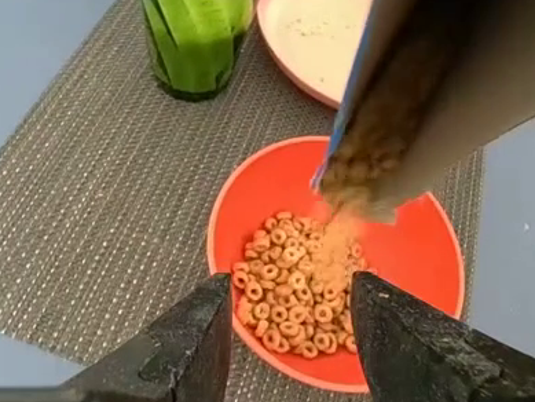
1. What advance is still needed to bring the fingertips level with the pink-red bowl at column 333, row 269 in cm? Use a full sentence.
In the gripper's forward direction, the gap from the tips to the pink-red bowl at column 333, row 269 measures 16.8 cm.
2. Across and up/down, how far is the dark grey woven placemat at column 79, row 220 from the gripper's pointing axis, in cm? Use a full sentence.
To line the gripper up with the dark grey woven placemat at column 79, row 220 in its own frame, it should move 13.2 cm left and 5.2 cm down.
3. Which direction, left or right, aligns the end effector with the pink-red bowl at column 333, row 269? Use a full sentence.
With the gripper as reference, the pink-red bowl at column 333, row 269 sits to the right.
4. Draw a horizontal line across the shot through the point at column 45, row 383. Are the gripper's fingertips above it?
Yep.
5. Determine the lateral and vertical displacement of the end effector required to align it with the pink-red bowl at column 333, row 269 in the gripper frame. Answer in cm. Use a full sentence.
To line the gripper up with the pink-red bowl at column 333, row 269 in its own frame, it should move 3.7 cm right and 8.2 cm down.
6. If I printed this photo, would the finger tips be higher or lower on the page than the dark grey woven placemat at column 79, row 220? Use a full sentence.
In the photo, the finger tips appear lower than the dark grey woven placemat at column 79, row 220.
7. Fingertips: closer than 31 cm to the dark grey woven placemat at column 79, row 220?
Yep
